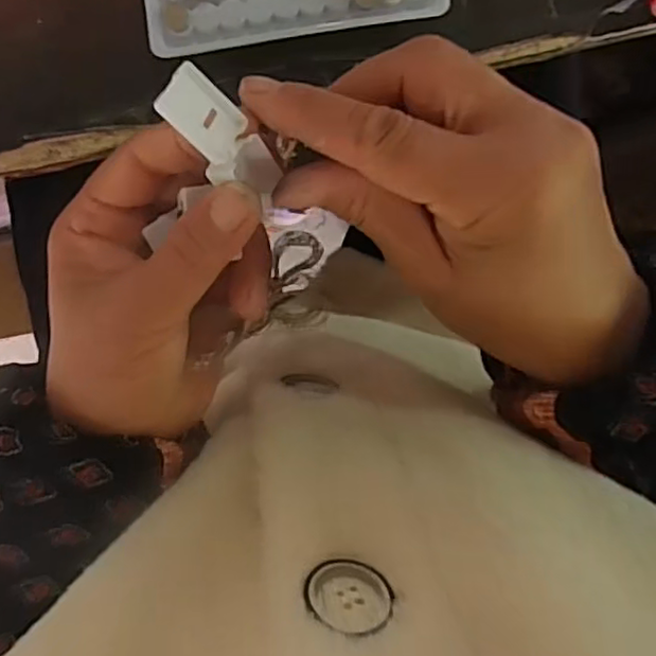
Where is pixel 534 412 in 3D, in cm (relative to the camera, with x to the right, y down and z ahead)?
(6.6, 2.7, 24.6)

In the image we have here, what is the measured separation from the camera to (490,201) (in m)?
0.195

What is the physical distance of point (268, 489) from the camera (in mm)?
234

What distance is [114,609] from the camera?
0.209m

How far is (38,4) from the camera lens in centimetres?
28.2

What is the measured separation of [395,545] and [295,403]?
3.11 inches

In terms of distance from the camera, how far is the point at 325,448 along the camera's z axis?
0.793 feet

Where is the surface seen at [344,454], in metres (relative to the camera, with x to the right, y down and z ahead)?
(0.004, 0.041, 0.237)

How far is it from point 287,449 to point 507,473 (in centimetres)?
7.1

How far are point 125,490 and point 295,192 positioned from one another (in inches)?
4.80

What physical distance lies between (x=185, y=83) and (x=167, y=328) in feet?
0.258

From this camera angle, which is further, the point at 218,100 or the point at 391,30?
the point at 391,30

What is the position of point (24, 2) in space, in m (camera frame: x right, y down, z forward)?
(-0.137, -0.147, 0.281)

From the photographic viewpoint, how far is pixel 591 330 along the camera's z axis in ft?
0.751

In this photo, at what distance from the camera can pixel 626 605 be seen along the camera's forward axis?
0.640ft

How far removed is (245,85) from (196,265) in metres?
0.059

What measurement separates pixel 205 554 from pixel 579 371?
13.3 centimetres

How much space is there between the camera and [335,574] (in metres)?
0.208

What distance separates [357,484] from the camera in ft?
0.736
